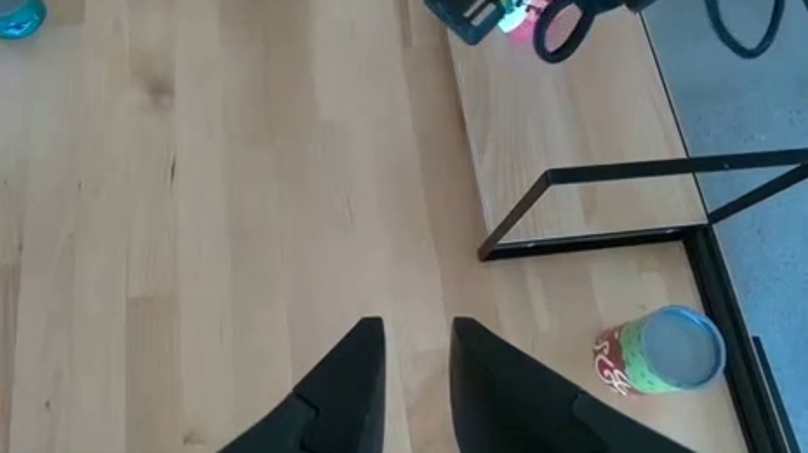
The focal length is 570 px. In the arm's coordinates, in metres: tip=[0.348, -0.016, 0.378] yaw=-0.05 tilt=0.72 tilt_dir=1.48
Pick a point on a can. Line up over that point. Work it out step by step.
Can: pixel (659, 354)
Where the gripper would land: (351, 425)
Offset right in the picture ≈ 0.231 m
Offset up in the picture ≈ 0.048 m
Picture right, in the arm's axes = (cos(yaw), sin(yaw)) = (cos(-0.05), sin(-0.05)) = (0.999, -0.050)
Picture up, in the arm's axes = (-sin(yaw), cos(yaw)) = (0.050, 0.999)
Move = offset right * picture right + offset up * picture up = 0.231 * (0.999, -0.050) + 0.048 * (0.050, 0.999) = (0.233, 0.036) m
New position = tip + move = (0.348, -0.016) + (0.233, 0.036) = (0.581, 0.020) m
Length of the move = sqrt(0.233^2 + 0.036^2) = 0.236 m
Lined up already (within 0.02 m)? 0.236 >= 0.02, so no
